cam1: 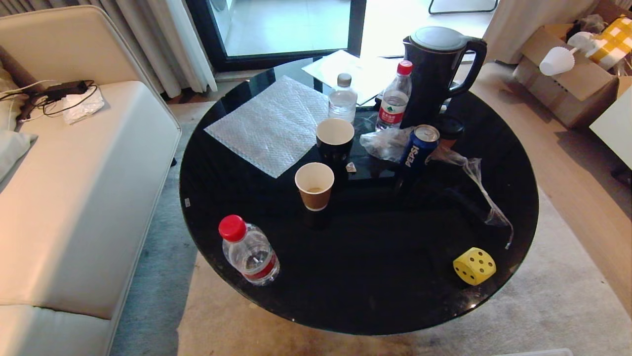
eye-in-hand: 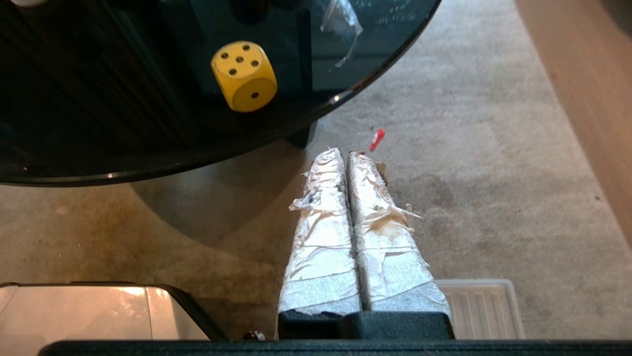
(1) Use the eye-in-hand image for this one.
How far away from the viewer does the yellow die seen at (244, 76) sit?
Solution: 11.5 in.
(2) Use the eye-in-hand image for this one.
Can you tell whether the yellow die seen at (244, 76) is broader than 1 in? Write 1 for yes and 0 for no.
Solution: 1
